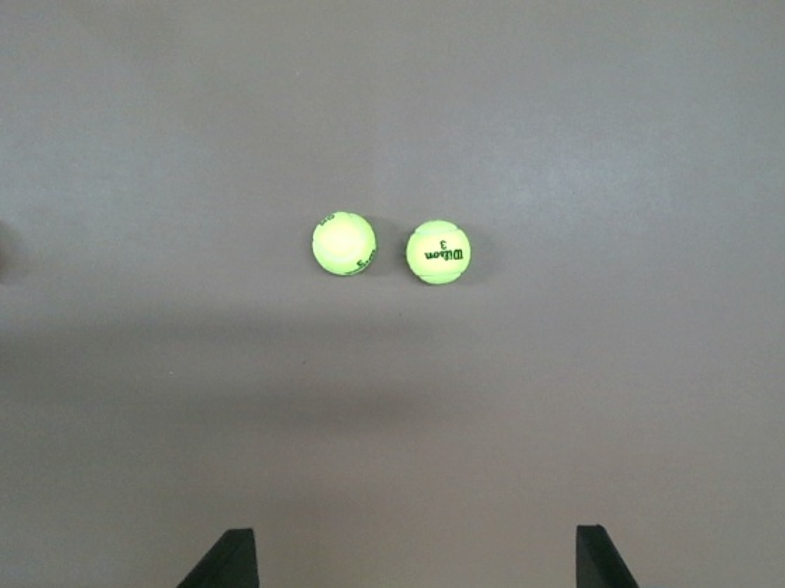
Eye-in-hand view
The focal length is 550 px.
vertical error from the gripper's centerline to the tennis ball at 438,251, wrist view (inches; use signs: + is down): -4.0
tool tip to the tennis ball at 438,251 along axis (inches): 16.2
